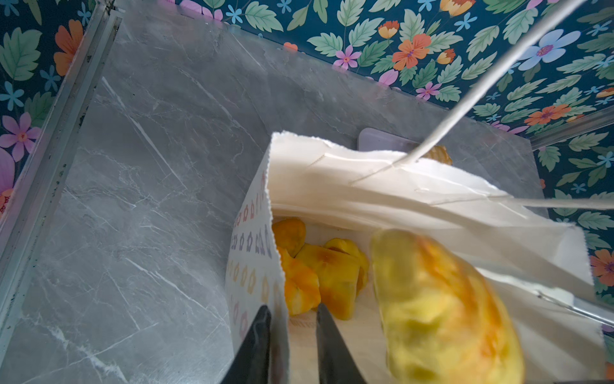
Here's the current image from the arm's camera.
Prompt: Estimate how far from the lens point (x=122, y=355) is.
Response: 26 cm.

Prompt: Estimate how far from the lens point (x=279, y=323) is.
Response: 8 cm.

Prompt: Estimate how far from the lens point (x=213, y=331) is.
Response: 30 cm.

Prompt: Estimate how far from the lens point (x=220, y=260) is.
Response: 32 cm.

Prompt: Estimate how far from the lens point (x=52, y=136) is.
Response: 33 cm.

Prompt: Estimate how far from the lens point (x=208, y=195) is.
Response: 34 cm.

